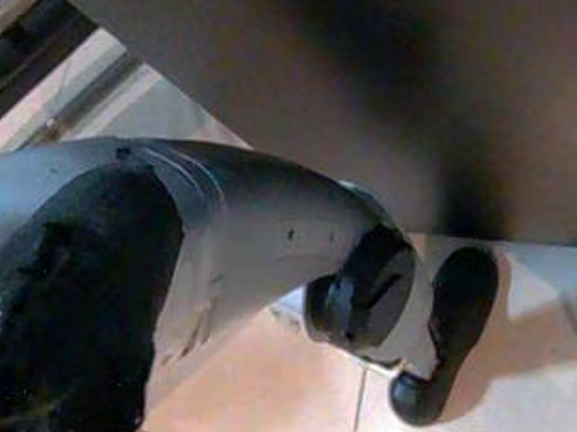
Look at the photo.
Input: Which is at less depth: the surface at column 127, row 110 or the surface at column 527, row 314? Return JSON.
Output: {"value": "surface at column 527, row 314"}
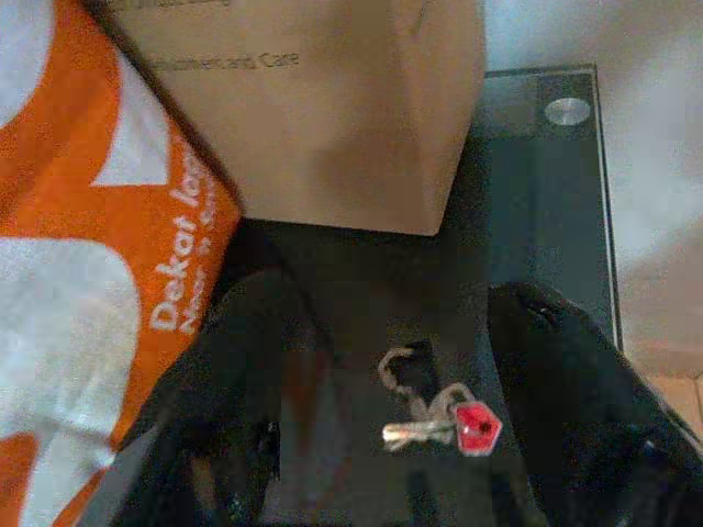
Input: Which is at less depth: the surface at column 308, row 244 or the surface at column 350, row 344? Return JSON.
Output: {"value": "surface at column 350, row 344"}
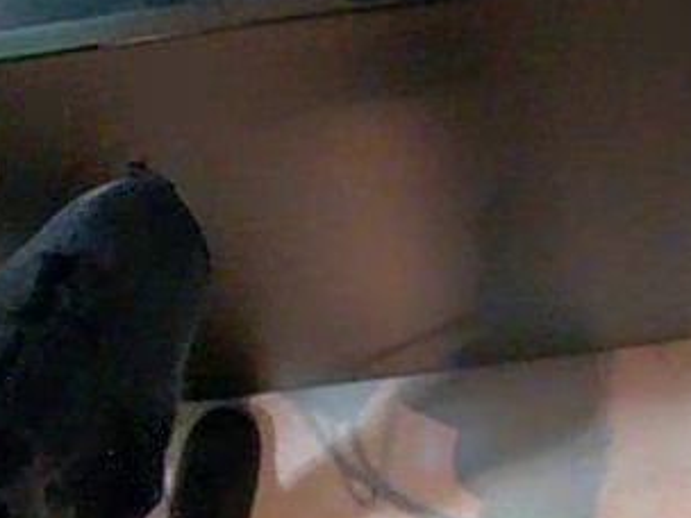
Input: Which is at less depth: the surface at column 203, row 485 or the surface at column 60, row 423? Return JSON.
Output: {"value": "surface at column 60, row 423"}
